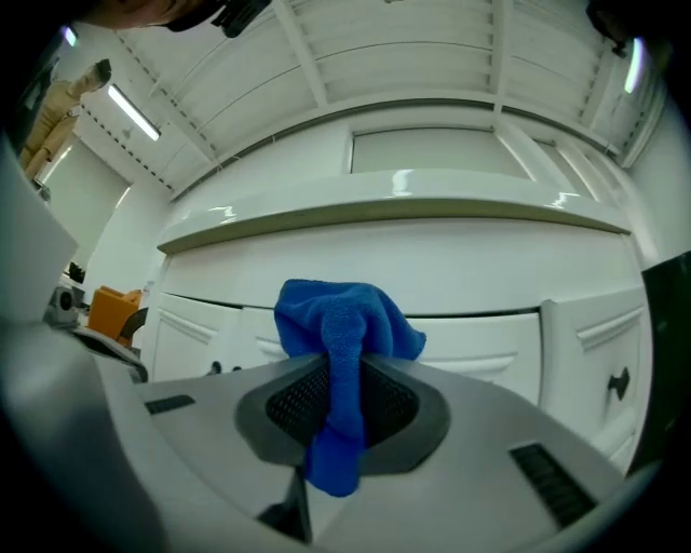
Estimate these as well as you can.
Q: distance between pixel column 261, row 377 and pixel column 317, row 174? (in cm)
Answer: 126.9 centimeters.
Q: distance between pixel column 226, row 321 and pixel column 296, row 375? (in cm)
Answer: 14.6 centimeters.
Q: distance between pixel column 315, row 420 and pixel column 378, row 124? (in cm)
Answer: 210.8 centimeters.
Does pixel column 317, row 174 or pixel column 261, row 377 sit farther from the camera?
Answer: Pixel column 317, row 174.
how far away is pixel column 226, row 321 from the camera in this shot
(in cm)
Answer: 16.1 centimeters.
